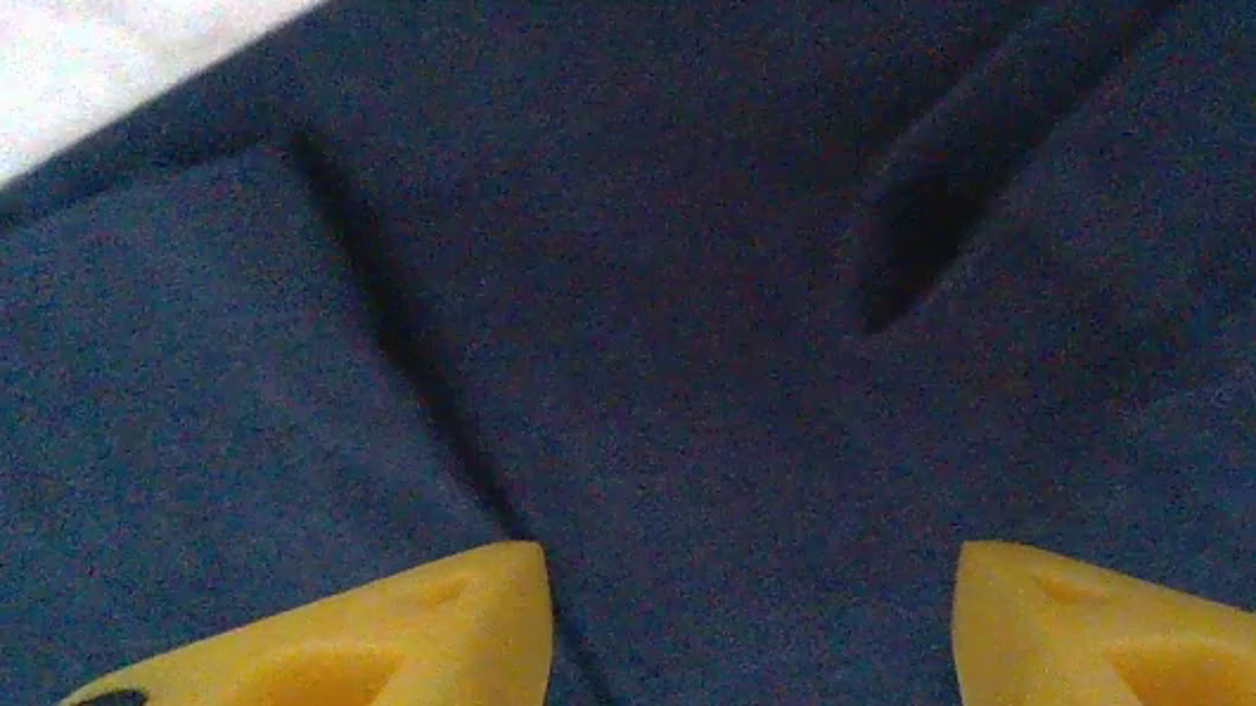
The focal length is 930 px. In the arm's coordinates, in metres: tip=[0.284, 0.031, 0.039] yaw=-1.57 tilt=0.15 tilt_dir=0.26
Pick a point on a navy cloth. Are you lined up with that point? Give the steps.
Navy cloth: at (823, 202)
Spot straight below the gripper: (758, 470)
Error right in the picture ~ 0.007 m
Error up in the picture ~ 0.034 m
Picture right, in the arm's axes = (cos(yaw), sin(yaw)) = (cos(-1.57), sin(-1.57)) = (0.001, -1.000)
Picture up, in the arm's axes = (-sin(yaw), cos(yaw)) = (1.000, 0.001)
Move = error right * picture right + error up * picture up = 0.007 * (0.001, -1.000) + 0.034 * (1.000, 0.001) = (0.034, -0.007) m
Goal = tip + move = (0.284, 0.031) + (0.034, -0.007) = (0.318, 0.024) m
Length of the move = sqrt(0.034**2 + (-0.007)**2) = 0.035 m
Lined up (within 0.02 m)? 0.035 >= 0.02, so no
